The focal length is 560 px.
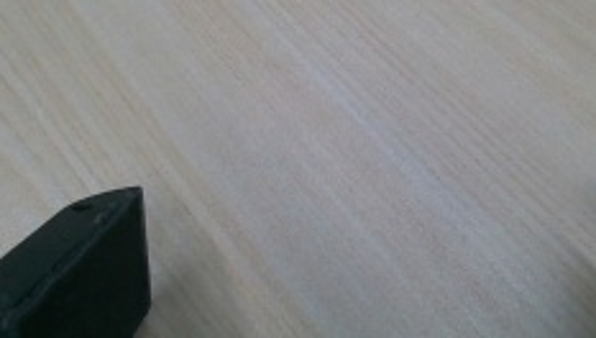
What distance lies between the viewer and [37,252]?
0.07 meters

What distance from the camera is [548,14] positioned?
13.2 centimetres

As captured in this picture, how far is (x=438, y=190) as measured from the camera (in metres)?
0.11

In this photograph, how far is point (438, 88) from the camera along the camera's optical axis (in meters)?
0.12

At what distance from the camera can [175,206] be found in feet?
0.36

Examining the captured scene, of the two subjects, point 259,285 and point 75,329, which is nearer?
point 75,329

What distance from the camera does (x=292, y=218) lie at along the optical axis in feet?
0.36

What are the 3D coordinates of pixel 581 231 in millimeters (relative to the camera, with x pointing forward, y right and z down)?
(105, 55, 12)

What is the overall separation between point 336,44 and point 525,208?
0.183ft

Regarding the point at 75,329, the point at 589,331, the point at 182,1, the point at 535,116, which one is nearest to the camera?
the point at 75,329

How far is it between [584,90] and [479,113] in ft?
0.08

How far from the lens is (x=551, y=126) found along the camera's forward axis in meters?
0.12

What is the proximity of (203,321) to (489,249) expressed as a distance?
55 millimetres

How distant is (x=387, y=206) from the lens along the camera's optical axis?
0.11 metres

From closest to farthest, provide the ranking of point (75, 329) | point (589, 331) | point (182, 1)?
1. point (75, 329)
2. point (589, 331)
3. point (182, 1)

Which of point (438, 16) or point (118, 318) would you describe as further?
point (438, 16)

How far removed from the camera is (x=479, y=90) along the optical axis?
121mm

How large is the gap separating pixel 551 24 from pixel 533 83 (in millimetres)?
19

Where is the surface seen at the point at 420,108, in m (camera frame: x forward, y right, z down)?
(0.120, 0.027, -0.013)

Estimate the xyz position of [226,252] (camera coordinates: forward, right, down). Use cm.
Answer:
(10.6, -1.3, 1.6)

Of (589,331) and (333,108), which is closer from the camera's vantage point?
(589,331)

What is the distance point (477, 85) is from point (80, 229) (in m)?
0.09

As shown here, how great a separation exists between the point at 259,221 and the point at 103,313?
4.0 centimetres
